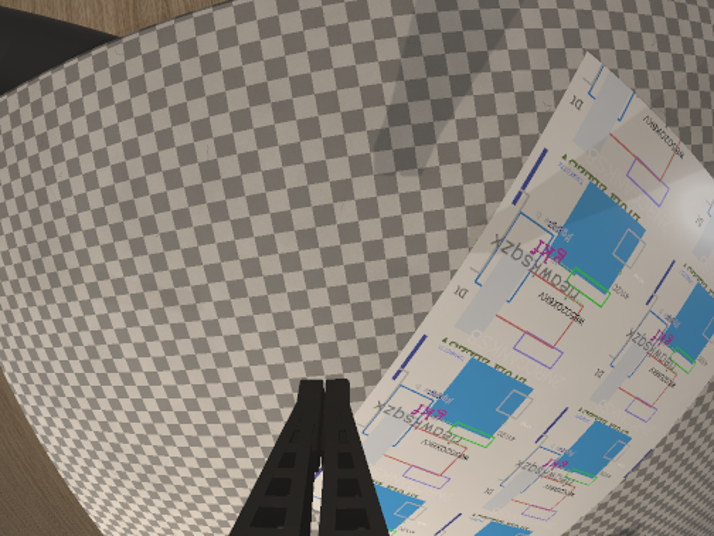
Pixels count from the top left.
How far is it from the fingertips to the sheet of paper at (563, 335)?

129 millimetres.

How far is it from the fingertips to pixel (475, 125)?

120 millimetres.

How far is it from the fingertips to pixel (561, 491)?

211 millimetres.

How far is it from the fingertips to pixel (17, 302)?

207 millimetres.

